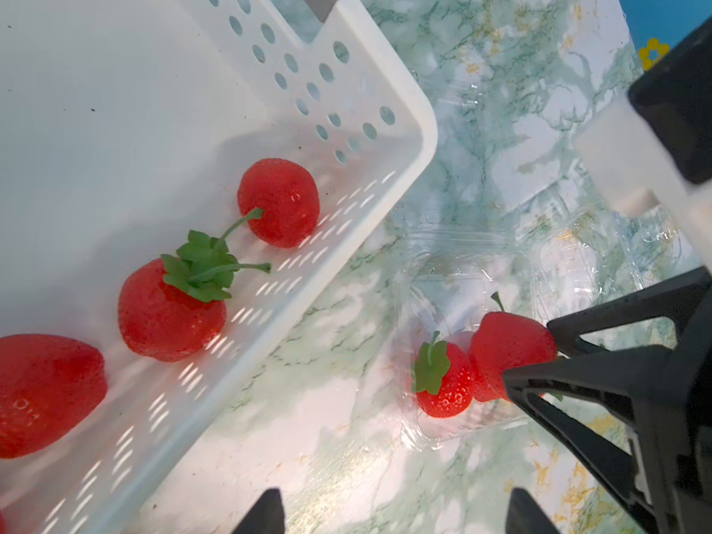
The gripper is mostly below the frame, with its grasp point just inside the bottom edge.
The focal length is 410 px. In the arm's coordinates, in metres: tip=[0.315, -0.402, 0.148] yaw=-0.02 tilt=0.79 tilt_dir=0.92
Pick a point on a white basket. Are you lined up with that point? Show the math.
White basket: at (30, 112)
Where the gripper would land if lowered vertically: (252, 422)
Offset right in the picture ≈ -0.097 m
Offset up in the picture ≈ 0.126 m
Picture right, in the arm's axes = (cos(yaw), sin(yaw)) = (cos(-0.02), sin(-0.02)) = (1.000, -0.020)
Picture up, in the arm's axes = (-sin(yaw), cos(yaw)) = (0.020, 1.000)
Move = offset right · picture right + offset up · picture up = -0.097 · (1.000, -0.020) + 0.126 · (0.020, 1.000) = (-0.094, 0.128) m
Target = tip + move = (0.315, -0.402) + (-0.094, 0.128) = (0.221, -0.274) m
Distance to move = √((-0.094)² + 0.128²) = 0.159 m
Lined up (within 0.02 m)? 0.159 ≥ 0.02, so no
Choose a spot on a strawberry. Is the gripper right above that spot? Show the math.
Strawberry: at (279, 188)
Where the gripper would land if lowered vertically: (252, 422)
Offset right in the picture ≈ 0.000 m
Offset up in the picture ≈ 0.103 m
Picture right, in the arm's axes = (cos(yaw), sin(yaw)) = (cos(-0.02), sin(-0.02)) = (1.000, -0.020)
Picture up, in the arm's axes = (-sin(yaw), cos(yaw)) = (0.020, 1.000)
Move = offset right · picture right + offset up · picture up = 0.000 · (1.000, -0.020) + 0.103 · (0.020, 1.000) = (0.002, 0.103) m
Target = tip + move = (0.315, -0.402) + (0.002, 0.103) = (0.317, -0.299) m
Distance to move = √(0.002² + 0.103²) = 0.103 m
Lined up (within 0.02 m)? 0.103 ≥ 0.02, so no
